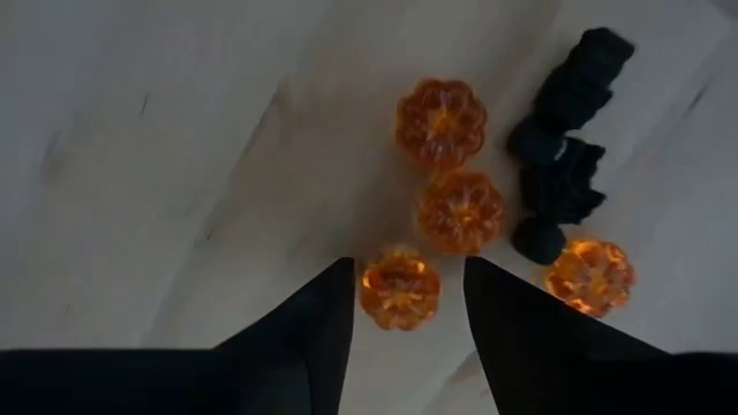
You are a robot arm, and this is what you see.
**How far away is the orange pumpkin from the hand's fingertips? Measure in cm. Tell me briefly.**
About 0.8 centimetres.

